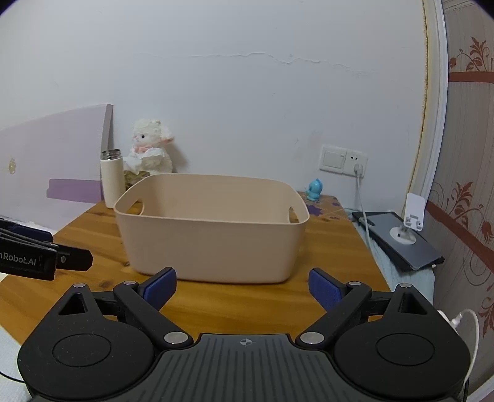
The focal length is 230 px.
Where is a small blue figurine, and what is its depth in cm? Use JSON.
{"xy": [314, 189], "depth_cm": 68.6}
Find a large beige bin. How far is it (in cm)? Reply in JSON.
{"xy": [213, 228], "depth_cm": 28.5}
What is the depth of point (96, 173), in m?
0.704
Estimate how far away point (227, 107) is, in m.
0.678
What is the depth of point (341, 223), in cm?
57.9
